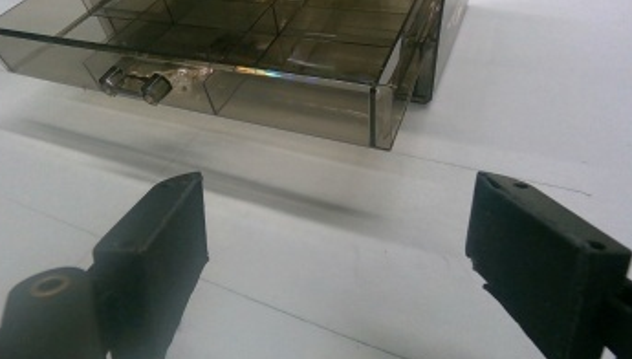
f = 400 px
Estimate how far from the lens the spot at [244, 22] is. I need it in cm. Tell me briefly.
I'd say 23.0 centimeters.
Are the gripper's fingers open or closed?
They are open.
Can you tell how far the spot at [141, 85] is from the camera? I need it in cm. Tell me briefly.
I'd say 17.1 centimeters.
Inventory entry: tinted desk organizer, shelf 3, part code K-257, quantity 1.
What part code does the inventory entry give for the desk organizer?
K-257
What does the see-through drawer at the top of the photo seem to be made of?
It seems to be made of smoky, tinted clear plastic.
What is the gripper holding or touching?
It doesn't seem to be holding or touching anything.
